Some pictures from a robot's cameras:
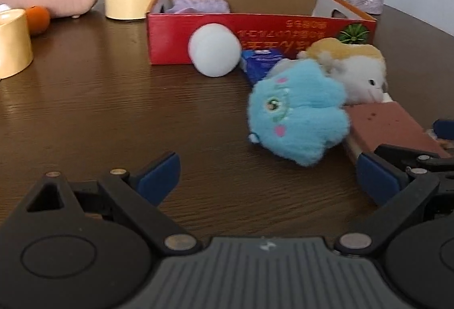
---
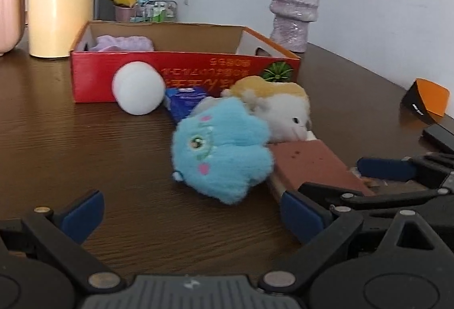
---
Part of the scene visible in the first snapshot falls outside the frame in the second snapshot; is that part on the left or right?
Left.
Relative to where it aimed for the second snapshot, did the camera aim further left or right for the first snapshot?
Left.
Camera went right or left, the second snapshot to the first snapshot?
Left.
